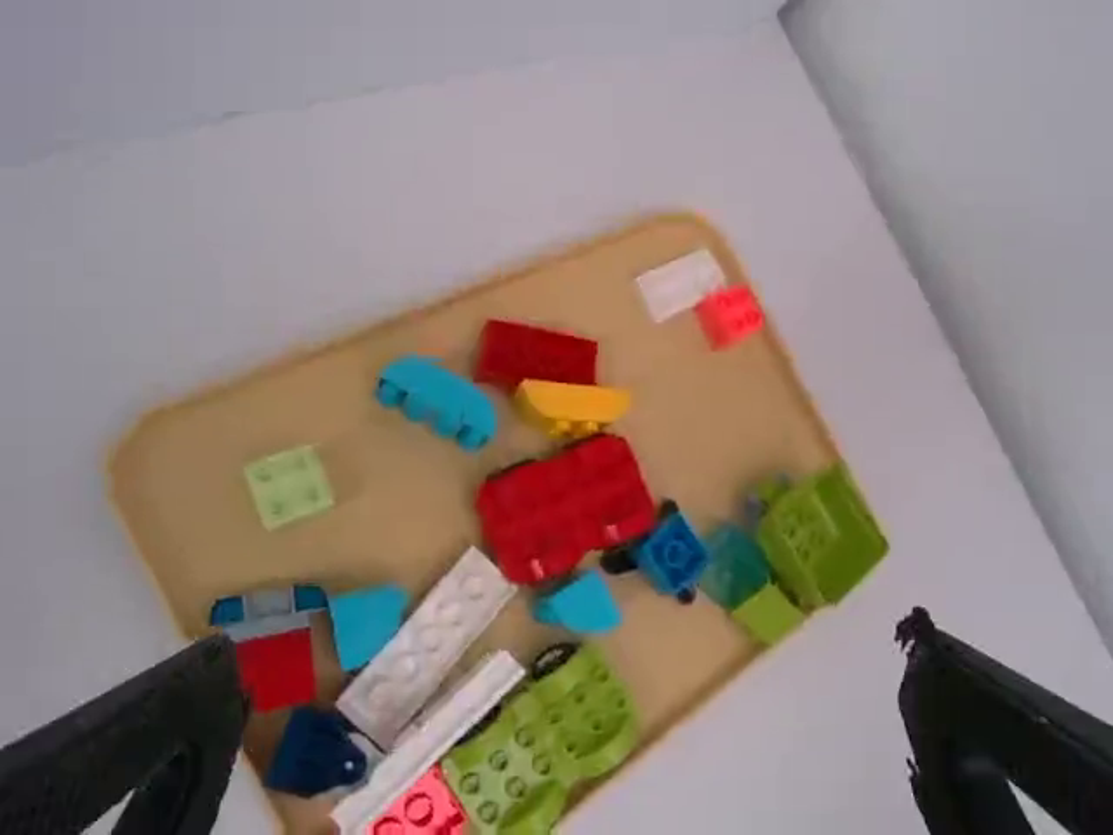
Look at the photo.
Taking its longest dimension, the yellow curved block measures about two inches.
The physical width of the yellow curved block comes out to one inch.
